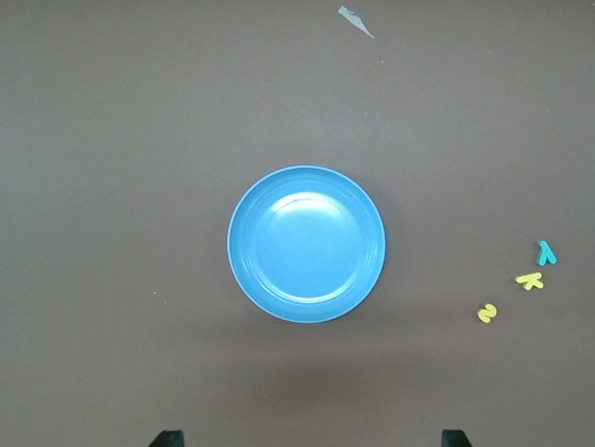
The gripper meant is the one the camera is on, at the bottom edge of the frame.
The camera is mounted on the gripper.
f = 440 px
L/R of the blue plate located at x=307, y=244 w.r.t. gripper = Left.
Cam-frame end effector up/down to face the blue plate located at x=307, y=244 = Up.
